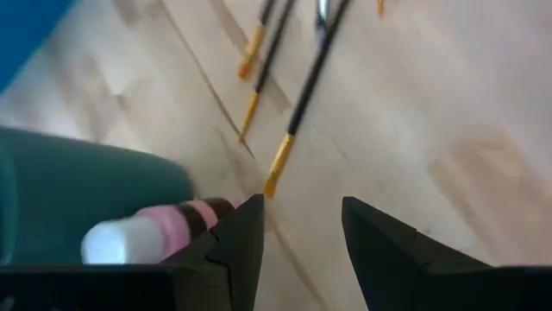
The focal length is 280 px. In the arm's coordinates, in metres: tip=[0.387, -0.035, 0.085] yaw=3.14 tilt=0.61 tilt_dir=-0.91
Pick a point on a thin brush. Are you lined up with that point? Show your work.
Thin brush: pixel (282, 155)
Where the gripper would land if lowered vertically: (342, 201)
Offset right in the image ≈ -0.040 m
Offset up in the image ≈ 0.032 m
Image right, in the arm's axes = (cos(yaw), sin(yaw)) = (cos(3.14), sin(3.14)) = (-1.000, 0.002)
Image up, in the arm's axes = (-sin(yaw), cos(yaw)) = (-0.002, -1.000)
Move = offset right * image right + offset up * image up = -0.040 * (-1.000, 0.002) + 0.032 * (-0.002, -1.000) = (0.040, -0.032) m
Target = tip + move = (0.387, -0.035) + (0.040, -0.032) = (0.427, -0.067) m
Distance to move = sqrt(0.040^2 + (-0.032)^2) = 0.051 m
Lined up (within 0.02 m)? 0.051 >= 0.02, so no
